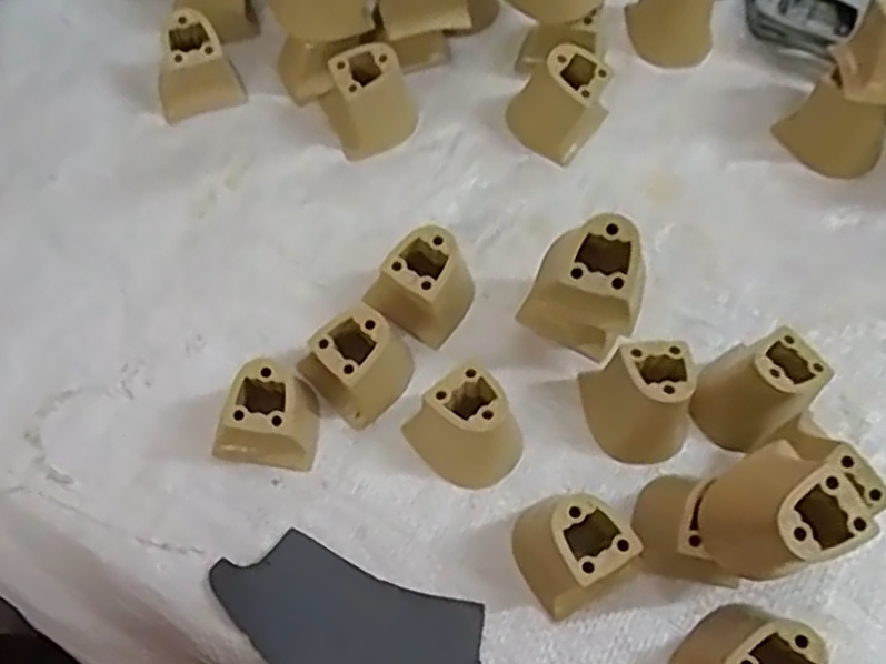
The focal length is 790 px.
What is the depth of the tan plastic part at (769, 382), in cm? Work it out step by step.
Edges: (700, 431), (809, 346)
Physical size ≈ 5.8 cm
Size in pixels = √((809 - 700)² + (431 - 346)²) = 138 px
Depth = focal length · physical size / size in pixels = 790 · 5.8 / 138 = 33.2 cm
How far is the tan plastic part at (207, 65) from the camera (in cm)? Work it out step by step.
Edges: (183, 8), (183, 120)
Physical size ≈ 5.8 cm
Size in pixels = 120 - 8 = 112 px
Depth = focal length · physical size / size in pixels = 790 · 5.8 / 112 = 40.9 cm
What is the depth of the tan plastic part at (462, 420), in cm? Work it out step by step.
Edges: (429, 388), (507, 474)
Physical size ≈ 4.9 cm
Size in pixels = √((507 - 429)² + (474 - 388)²) = 116 px
Depth = focal length · physical size / size in pixels = 790 · 4.9 / 116 = 33.4 cm
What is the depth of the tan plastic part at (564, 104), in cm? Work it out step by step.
Edges: (596, 56), (528, 148)
Physical size ≈ 5.7 cm
Size in pixels = √((596 - 528)² + (148 - 56)²) = 114 px
Depth = focal length · physical size / size in pixels = 790 · 5.7 / 114 = 39.5 cm
